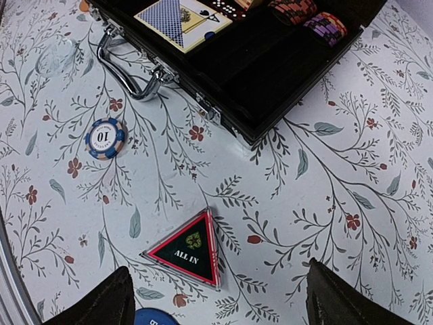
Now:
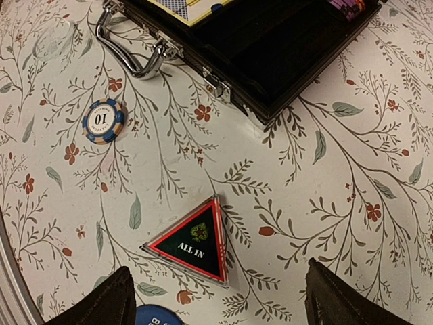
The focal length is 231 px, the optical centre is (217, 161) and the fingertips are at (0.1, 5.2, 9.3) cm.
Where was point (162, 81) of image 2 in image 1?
[160, 103]
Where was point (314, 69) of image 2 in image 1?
[298, 93]
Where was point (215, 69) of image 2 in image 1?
[207, 95]
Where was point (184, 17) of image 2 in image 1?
[179, 44]
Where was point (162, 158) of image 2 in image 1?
[160, 174]
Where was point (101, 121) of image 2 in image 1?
[103, 138]
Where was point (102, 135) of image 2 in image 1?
[104, 151]
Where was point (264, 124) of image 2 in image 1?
[250, 145]
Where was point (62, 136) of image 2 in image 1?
[65, 151]
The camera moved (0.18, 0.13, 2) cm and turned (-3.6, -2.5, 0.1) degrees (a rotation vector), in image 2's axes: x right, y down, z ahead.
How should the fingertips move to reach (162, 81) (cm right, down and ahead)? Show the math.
Match in image 1: (160, 103)
Lens distortion: small
Without the rotation = (160, 103) rotated by (3.6, 2.5, -0.1) degrees = (170, 88)
Shift in x = 170 - 162 = 8 px, too small to triangulate
Depth ~ 18.7 cm
Right of the camera ~ -4.7 cm
Down from the camera ~ -6.8 cm
From the fingertips = (right, down, depth) - fingertips = (-4.7, -6.8, 18.7) - (0.1, 5.2, 9.3) = (-4.8, -12.0, 9.4) cm
Would closing now pinch that exact spot? no
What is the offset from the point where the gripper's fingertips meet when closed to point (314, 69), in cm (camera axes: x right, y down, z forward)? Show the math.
Match in image 1: (298, 93)
Lens distortion: too large to triangulate
Depth ~ 14.9 cm
Right of the camera ~ 7.1 cm
Down from the camera ~ -6.7 cm
From the fingertips = (right, down, depth) - fingertips = (7.1, -6.7, 14.9) - (0.1, 5.2, 9.3) = (7.0, -11.9, 5.6) cm
Would closing now pinch that exact spot? no
